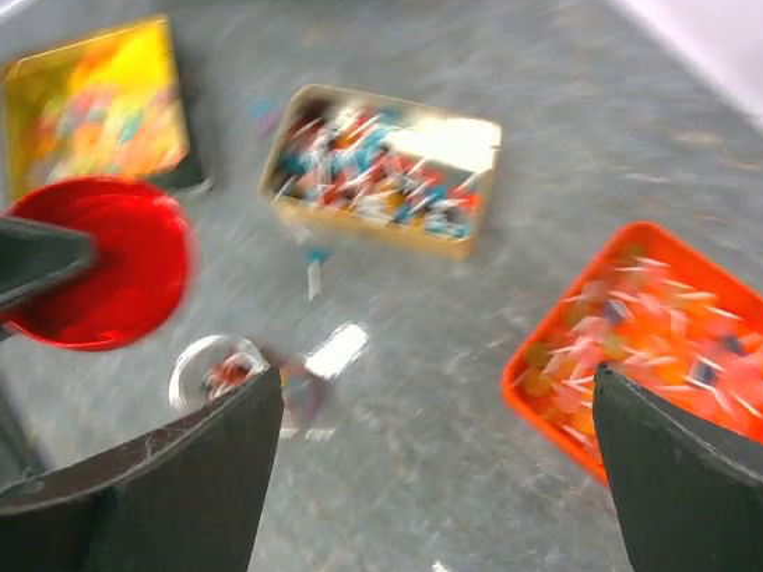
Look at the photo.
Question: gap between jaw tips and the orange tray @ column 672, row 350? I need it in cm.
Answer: approximately 36.6 cm

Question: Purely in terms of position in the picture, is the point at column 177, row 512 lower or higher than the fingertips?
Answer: lower

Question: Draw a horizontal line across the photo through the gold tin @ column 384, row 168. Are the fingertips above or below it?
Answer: below

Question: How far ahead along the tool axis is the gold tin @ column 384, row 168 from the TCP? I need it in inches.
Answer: approximately 14.0 in

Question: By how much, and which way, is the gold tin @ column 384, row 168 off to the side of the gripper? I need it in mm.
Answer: 52 mm left

